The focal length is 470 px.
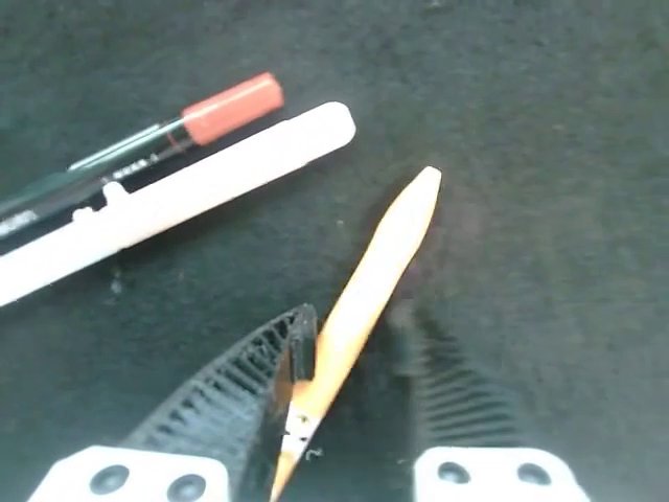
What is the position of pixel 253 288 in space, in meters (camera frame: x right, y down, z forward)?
(-0.026, 0.010, 0.133)

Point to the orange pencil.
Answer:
(382, 252)

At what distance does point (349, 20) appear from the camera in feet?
0.412

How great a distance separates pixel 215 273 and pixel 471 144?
0.079 m

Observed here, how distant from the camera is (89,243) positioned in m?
0.126

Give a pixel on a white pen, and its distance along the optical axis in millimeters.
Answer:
[189, 200], 123 millimeters

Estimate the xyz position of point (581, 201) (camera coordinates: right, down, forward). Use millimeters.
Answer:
(61, -13, 122)

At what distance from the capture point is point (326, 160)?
0.129 metres

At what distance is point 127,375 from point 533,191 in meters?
0.124

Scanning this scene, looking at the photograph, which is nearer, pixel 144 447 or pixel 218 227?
pixel 144 447

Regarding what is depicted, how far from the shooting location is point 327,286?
13.1 centimetres

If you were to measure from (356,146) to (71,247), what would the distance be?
81 millimetres

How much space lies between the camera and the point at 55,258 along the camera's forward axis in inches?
5.00

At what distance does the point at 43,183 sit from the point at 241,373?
0.080m

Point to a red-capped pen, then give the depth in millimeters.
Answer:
(225, 110), 123 millimeters

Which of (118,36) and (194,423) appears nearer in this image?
(194,423)

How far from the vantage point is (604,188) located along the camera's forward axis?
12.2 centimetres

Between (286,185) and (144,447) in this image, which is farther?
(286,185)

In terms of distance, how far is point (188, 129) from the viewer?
12.5 centimetres

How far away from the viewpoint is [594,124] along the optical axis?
0.120 m
